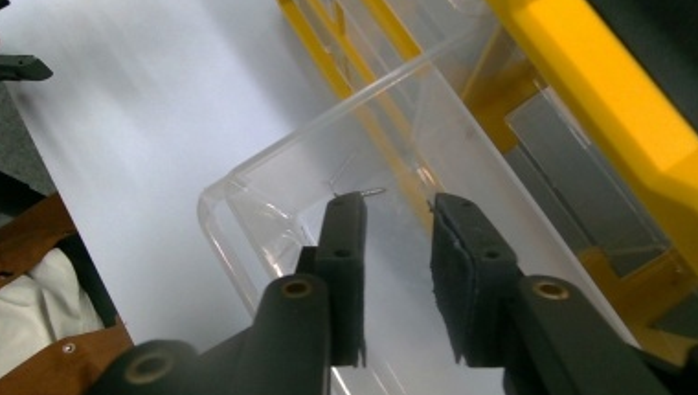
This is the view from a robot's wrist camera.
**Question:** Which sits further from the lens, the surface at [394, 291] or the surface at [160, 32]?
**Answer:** surface at [160, 32]

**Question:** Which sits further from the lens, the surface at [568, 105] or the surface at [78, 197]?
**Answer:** surface at [78, 197]

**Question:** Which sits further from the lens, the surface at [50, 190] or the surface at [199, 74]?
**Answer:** surface at [50, 190]

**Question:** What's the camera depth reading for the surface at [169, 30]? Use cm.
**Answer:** 45.3

